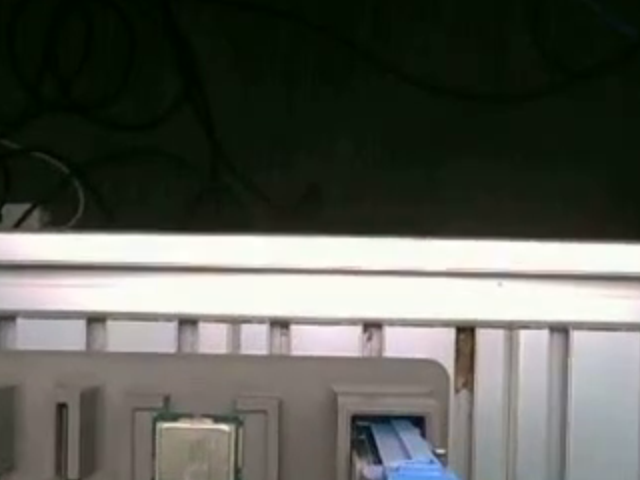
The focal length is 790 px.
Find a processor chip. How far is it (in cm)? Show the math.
Location: (195, 449)
Edge pixels: (155, 458), (239, 461)
Span in the image = sqrt((239 - 155)^2 + (461 - 458)^2) = 84 px
Physical span: about 3.4 cm
Distance = focal length * physical span / span in the image = 790 * 3.4 / 84 = 32.0 cm
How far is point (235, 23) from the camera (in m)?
1.17
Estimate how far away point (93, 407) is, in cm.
32.5
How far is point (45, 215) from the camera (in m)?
1.19
